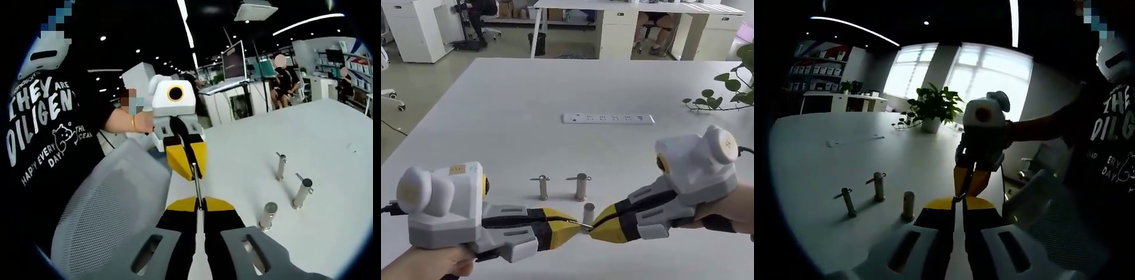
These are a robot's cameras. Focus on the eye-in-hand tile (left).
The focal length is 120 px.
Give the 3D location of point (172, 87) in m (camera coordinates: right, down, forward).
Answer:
(-0.035, -0.086, 0.181)

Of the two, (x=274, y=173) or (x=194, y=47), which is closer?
(x=274, y=173)

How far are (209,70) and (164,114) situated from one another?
4966 mm

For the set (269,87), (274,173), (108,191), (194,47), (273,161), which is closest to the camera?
(108,191)

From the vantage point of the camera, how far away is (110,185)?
0.676 ft

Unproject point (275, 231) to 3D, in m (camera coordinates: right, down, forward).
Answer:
(0.134, 0.146, 0.127)

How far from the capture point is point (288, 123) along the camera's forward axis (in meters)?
0.392

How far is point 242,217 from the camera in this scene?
0.591 feet

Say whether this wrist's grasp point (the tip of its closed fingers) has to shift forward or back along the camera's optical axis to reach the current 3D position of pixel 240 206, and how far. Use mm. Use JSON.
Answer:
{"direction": "forward", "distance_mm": 77}

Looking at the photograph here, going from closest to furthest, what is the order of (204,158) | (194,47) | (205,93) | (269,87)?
(204,158), (205,93), (269,87), (194,47)

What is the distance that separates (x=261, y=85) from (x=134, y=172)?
214.9cm

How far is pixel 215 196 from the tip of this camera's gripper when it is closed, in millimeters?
137

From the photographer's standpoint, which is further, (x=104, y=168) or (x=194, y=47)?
(x=194, y=47)

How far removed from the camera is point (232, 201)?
0.220 meters

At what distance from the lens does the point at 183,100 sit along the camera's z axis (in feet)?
0.648

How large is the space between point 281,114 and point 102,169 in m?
0.712

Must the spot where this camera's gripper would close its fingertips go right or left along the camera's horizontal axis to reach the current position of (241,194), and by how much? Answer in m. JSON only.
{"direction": "right", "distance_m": 0.093}

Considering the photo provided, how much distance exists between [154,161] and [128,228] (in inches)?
8.00

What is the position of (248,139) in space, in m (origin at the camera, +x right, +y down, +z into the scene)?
(0.189, -0.010, 0.397)

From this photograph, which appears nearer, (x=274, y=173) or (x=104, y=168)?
(x=104, y=168)

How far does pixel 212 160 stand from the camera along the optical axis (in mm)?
360

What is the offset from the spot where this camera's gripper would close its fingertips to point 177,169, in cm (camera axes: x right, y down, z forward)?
(-2.4, -3.1, 1.0)

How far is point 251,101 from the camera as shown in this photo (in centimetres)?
190.9

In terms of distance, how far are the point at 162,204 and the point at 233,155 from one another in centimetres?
24.3

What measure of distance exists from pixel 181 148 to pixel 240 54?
2.267 ft

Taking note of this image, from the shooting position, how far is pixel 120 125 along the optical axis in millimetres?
323

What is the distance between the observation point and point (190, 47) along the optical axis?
3.550 meters
